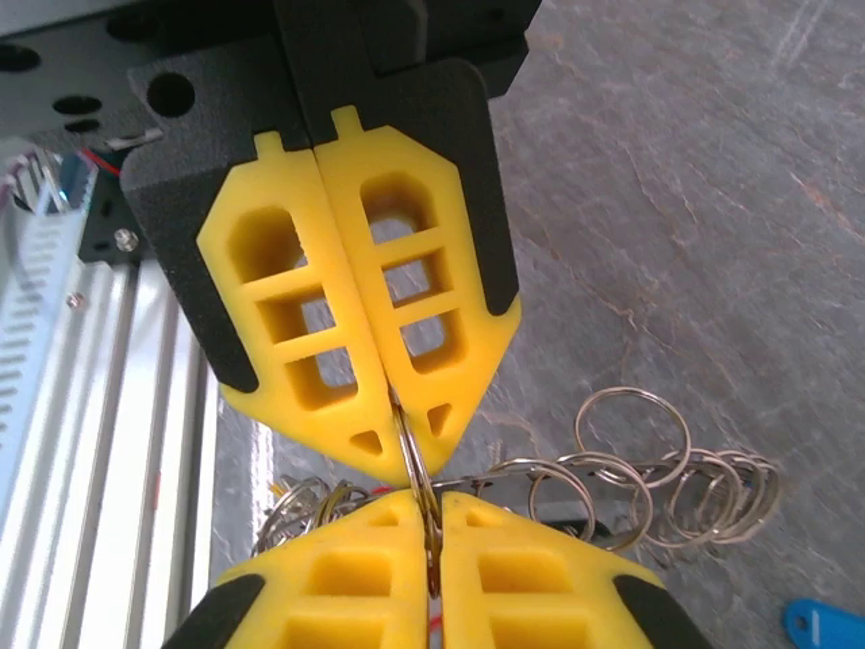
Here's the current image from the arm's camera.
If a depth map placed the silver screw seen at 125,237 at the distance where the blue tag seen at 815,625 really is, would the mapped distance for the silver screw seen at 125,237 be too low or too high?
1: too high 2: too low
2
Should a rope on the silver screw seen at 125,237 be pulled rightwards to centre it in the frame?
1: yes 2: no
1
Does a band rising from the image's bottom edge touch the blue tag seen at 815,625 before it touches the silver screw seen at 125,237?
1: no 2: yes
2
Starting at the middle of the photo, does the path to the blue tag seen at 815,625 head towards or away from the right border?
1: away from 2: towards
2
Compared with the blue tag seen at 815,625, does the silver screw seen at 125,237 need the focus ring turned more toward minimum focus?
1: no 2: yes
1
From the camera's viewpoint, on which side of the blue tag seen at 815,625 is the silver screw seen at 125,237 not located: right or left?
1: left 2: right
2
